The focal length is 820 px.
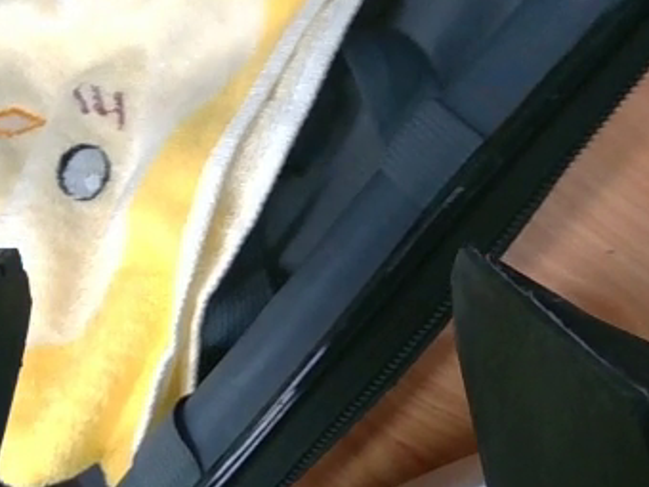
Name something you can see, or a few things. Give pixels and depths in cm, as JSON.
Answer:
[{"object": "yellow towel", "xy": [12, 63], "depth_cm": 28.4}]

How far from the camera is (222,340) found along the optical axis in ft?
0.804

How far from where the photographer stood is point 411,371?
0.314 m

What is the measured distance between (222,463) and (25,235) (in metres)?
0.113

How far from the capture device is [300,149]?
265 mm

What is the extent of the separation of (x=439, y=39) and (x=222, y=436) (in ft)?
0.416

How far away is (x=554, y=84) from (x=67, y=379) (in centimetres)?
17.2

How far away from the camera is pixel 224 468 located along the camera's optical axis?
0.208 m

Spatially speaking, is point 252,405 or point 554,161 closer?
point 554,161

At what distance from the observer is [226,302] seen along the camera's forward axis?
24.4 cm

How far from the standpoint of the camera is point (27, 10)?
0.279 metres

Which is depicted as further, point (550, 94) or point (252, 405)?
point (252, 405)

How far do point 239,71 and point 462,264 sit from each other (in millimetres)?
125

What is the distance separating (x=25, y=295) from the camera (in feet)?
0.485

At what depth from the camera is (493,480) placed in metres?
0.132

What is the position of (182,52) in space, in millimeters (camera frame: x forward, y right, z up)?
(272, -49, 65)

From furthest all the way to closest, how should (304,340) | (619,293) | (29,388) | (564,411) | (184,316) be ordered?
(619,293) → (29,388) → (184,316) → (304,340) → (564,411)

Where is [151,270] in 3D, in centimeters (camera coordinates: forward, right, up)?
(24.4, -5.2, -0.8)
